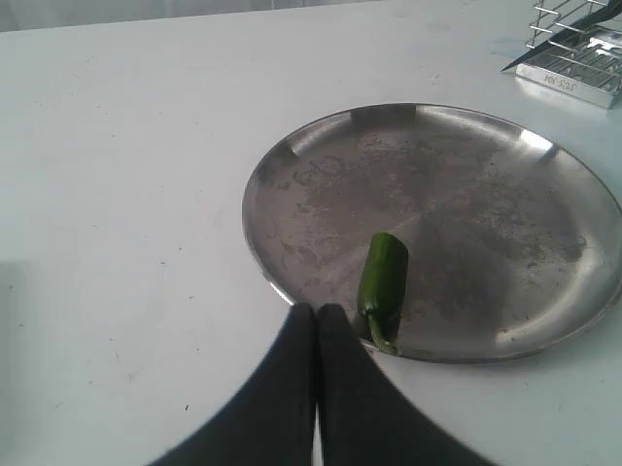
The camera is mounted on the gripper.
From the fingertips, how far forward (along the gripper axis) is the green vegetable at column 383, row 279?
13.7 centimetres in the pointing direction.
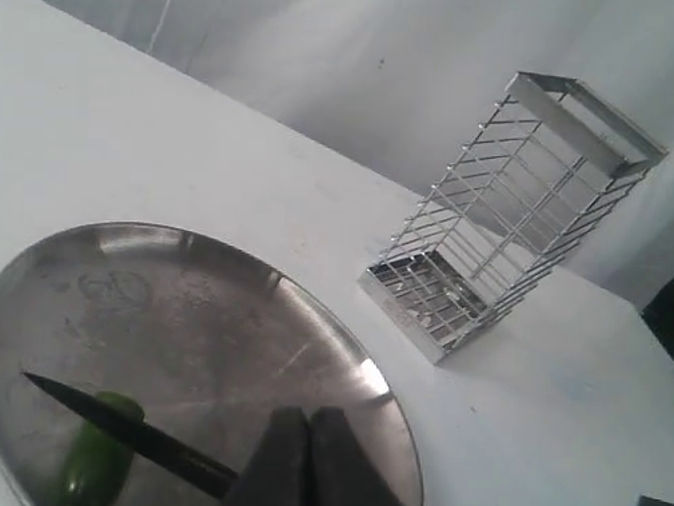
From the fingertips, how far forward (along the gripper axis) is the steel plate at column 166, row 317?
25.3 centimetres in the pointing direction.
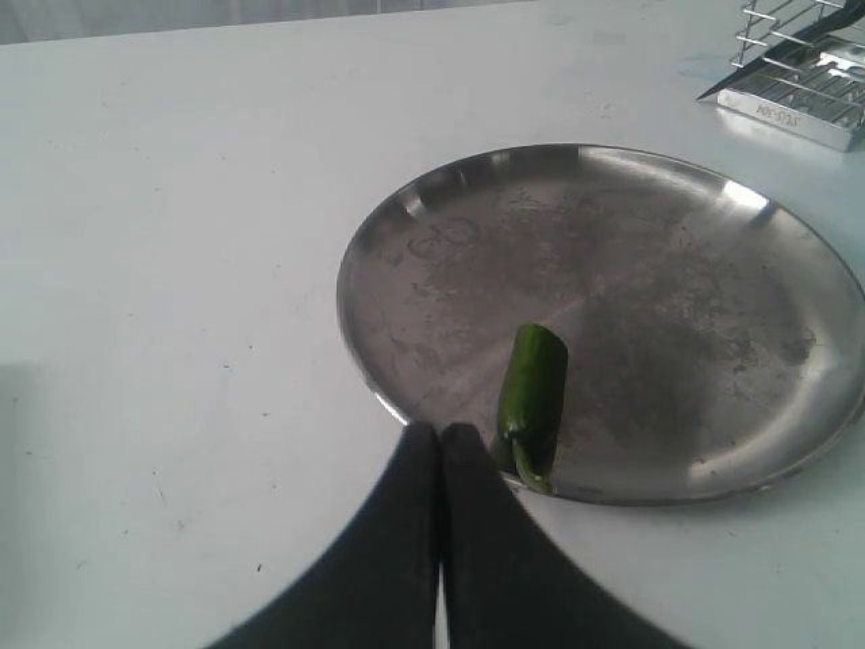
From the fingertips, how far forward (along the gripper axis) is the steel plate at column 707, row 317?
20.1 centimetres in the pointing direction.
